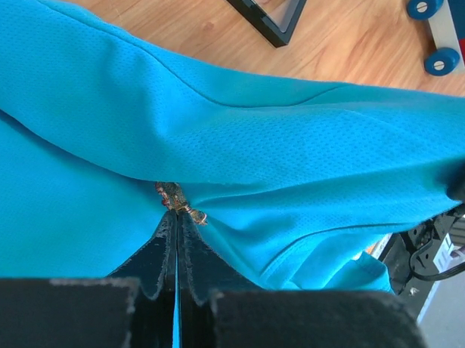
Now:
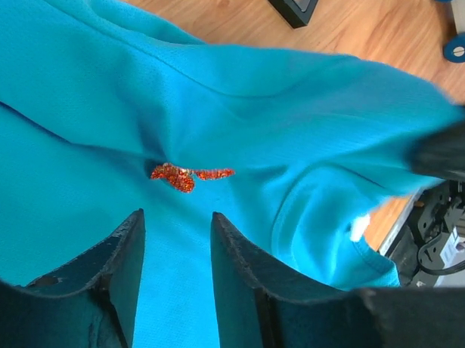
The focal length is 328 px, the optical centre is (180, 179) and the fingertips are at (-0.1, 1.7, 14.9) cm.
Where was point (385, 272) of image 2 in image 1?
[377, 277]
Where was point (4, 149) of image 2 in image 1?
[9, 162]
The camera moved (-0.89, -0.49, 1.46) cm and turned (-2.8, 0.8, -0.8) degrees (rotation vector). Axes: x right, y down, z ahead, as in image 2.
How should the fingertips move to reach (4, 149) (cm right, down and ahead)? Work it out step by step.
Same point in image 1: (9, 162)
Lens distortion: small
Corrected for the turn = (9, 162) rotated by (2.8, -0.8, 0.8) degrees = (3, 143)
Disparity in y = 143 - 149 = -6 px, too small to triangulate
Depth by eye ≈ 14.5 cm
Right of the camera = (x - centre x) · depth / focal length = (4 - 180) · 14.5 / 328 = -7.8 cm
Down from the camera = (y - centre y) · depth / focal length = (149 - 179) · 14.5 / 328 = -1.3 cm
From the fingertips = (right, down, depth) - fingertips = (-7.8, -1.3, 14.5) - (-0.1, 1.7, 14.9) = (-7.7, -3.0, -0.4) cm
Is that point where the fingertips would close? no
